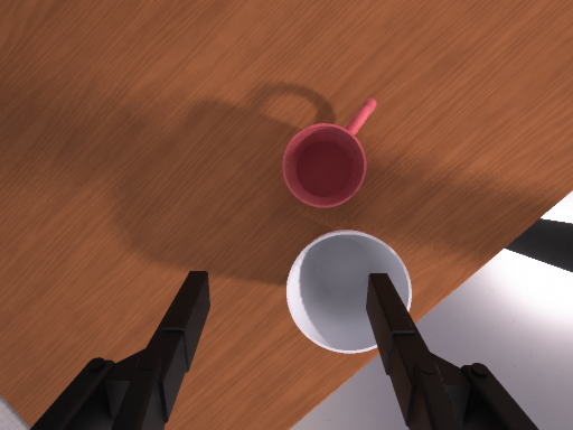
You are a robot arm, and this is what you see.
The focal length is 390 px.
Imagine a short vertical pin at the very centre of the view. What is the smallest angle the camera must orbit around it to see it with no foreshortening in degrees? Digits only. 83
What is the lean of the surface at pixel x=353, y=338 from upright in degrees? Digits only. 5
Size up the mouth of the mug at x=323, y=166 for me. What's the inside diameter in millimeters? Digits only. 67
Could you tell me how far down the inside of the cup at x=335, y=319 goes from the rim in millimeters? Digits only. 106
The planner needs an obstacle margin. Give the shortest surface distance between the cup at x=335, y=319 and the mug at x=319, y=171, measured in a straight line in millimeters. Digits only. 21
